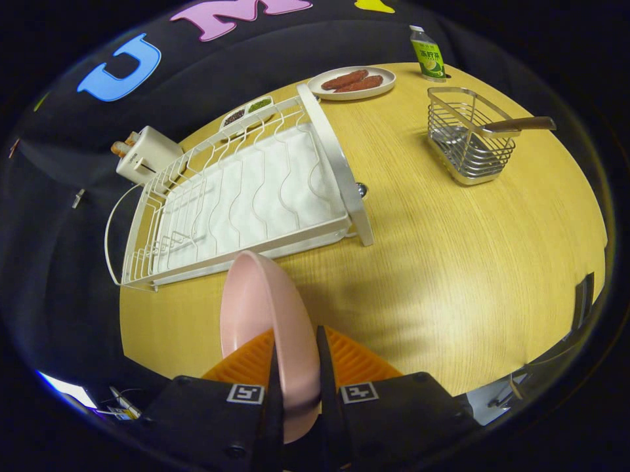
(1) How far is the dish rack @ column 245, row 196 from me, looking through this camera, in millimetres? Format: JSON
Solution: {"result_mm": 310}
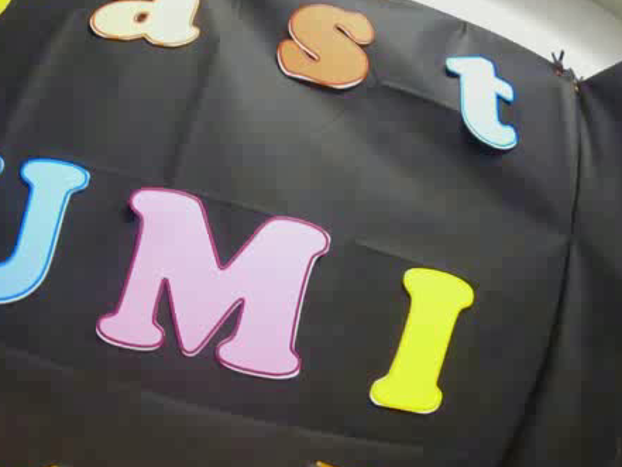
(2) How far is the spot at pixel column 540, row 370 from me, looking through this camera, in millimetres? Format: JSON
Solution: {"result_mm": 887}
